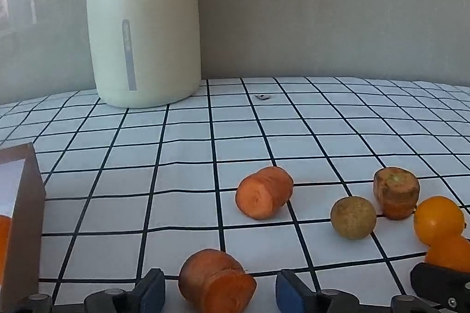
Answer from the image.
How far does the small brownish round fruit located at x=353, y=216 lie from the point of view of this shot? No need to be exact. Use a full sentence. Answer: Measured from the camera, the small brownish round fruit located at x=353, y=216 is 19cm away.
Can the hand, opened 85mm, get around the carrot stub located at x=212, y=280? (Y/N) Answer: Y
